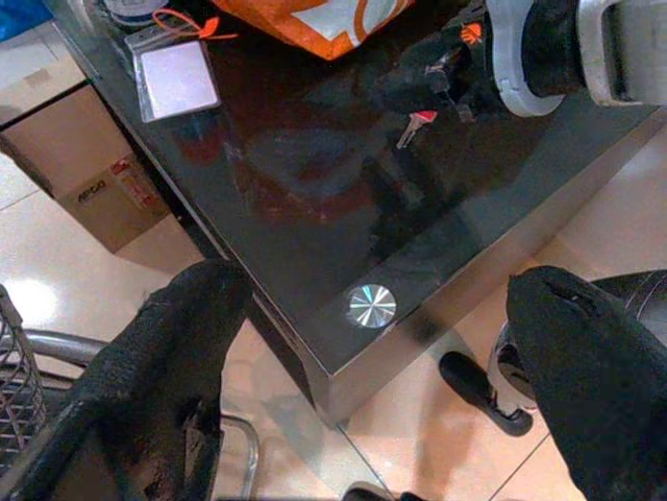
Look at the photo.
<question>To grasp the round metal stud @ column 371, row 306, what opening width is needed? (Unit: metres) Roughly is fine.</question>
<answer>0.03 m</answer>
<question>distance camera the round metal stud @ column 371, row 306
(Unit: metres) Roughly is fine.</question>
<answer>0.27 m</answer>
